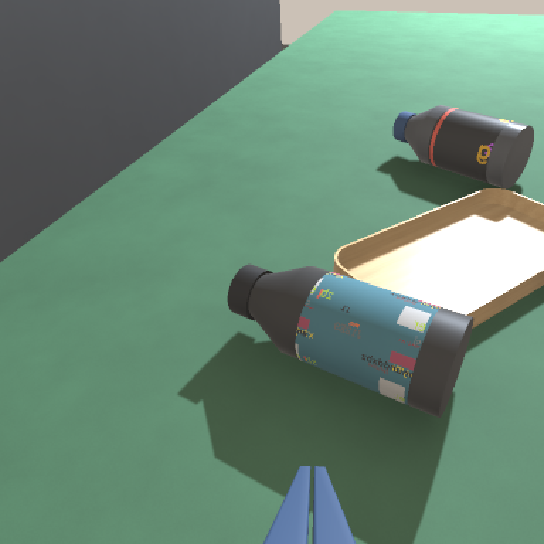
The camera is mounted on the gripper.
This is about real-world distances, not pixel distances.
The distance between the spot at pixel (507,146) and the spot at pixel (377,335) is 26.8 cm.
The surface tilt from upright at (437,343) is 61°.
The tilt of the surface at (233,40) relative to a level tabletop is 90°.
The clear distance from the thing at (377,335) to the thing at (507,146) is 22.0 cm.
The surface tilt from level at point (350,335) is 52°.
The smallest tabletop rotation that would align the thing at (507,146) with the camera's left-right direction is 48°.
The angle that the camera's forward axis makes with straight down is 55°.
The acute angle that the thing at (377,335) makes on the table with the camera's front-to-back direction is 54°.
